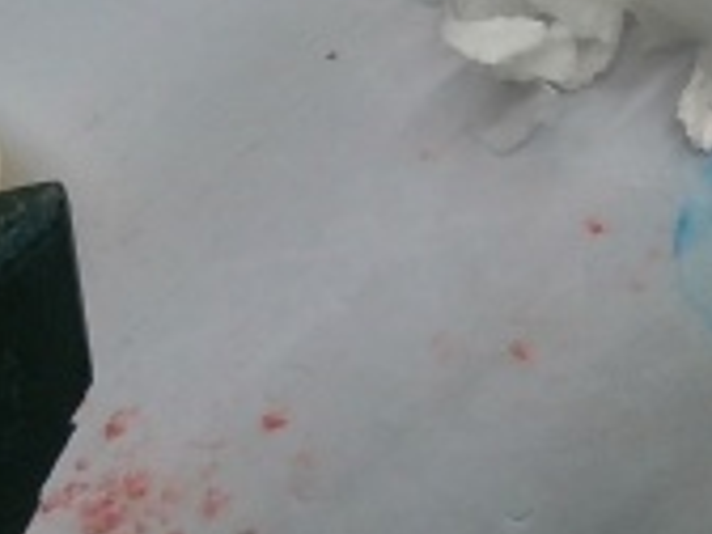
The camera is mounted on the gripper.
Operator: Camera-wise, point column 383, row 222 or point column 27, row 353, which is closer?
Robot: Point column 27, row 353
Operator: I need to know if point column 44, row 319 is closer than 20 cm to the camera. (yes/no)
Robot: Yes
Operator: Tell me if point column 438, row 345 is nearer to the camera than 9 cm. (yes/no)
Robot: No
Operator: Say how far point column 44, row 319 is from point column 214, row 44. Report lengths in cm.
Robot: 15.8 cm
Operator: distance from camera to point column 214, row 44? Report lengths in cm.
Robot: 23.8 cm
